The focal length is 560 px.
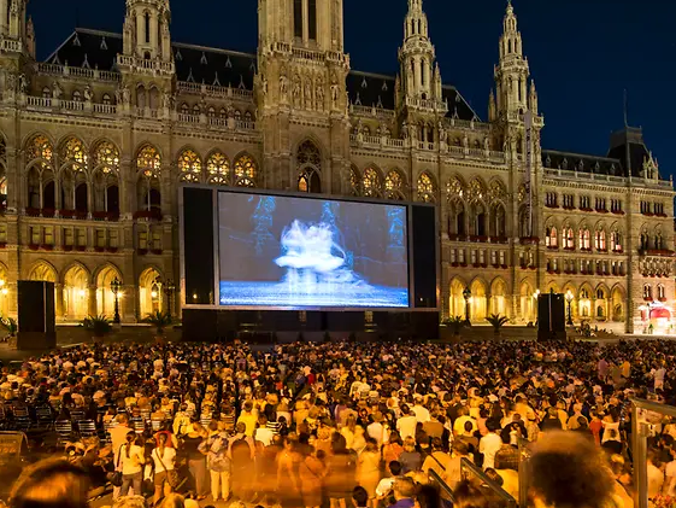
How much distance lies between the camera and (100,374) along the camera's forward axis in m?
15.8

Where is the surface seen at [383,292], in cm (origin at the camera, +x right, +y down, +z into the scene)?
(314, 265, 3783)

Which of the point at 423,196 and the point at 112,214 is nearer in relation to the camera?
the point at 112,214

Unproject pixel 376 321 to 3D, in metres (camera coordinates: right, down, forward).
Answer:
(2.73, 4.76, 38.90)

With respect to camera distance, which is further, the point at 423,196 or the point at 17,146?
the point at 423,196

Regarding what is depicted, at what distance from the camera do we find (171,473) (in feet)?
25.4

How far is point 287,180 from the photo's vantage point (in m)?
48.0

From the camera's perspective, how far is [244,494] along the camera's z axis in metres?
8.37

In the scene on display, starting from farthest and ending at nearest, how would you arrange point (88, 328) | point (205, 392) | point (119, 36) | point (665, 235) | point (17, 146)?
point (665, 235), point (119, 36), point (17, 146), point (88, 328), point (205, 392)

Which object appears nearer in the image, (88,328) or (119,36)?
(88,328)

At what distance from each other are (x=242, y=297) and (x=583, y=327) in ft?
94.8

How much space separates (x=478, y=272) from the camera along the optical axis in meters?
57.3

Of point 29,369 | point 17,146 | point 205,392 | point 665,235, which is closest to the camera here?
point 205,392

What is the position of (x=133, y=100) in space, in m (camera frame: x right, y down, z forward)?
(-16.79, -12.51, 47.30)

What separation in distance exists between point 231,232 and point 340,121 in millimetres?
20359

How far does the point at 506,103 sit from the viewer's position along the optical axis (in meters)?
61.4

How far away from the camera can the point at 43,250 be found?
44.2 metres

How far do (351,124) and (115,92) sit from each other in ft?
72.3

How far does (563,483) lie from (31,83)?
5459cm

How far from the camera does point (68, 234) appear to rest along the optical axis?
4556 centimetres

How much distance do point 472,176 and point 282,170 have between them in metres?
21.3

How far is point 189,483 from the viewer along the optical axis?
858 centimetres

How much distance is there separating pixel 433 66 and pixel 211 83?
22.7 m
